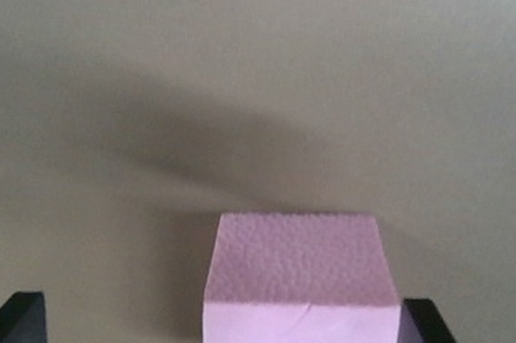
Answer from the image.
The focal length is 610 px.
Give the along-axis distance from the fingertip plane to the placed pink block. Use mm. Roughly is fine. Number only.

14

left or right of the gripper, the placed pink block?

right

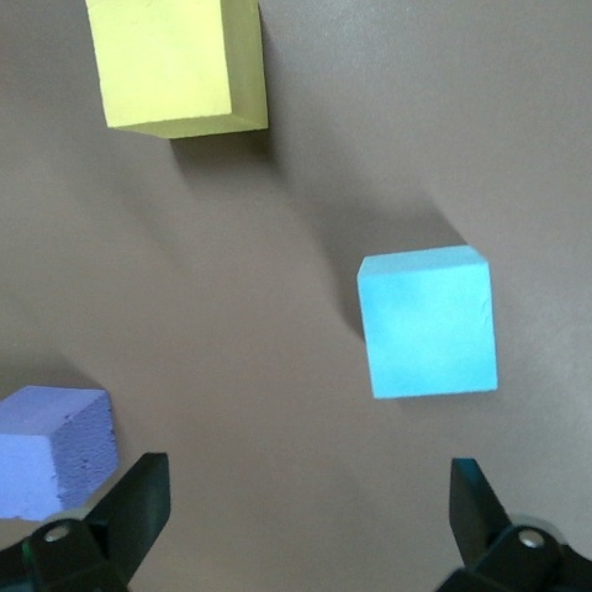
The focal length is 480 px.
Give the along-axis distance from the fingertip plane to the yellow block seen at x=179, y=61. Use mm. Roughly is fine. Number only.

54

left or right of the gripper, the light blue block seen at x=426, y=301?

right

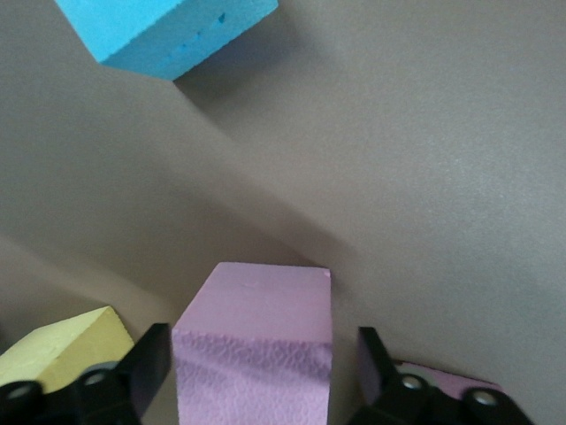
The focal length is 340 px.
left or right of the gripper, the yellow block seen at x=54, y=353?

left

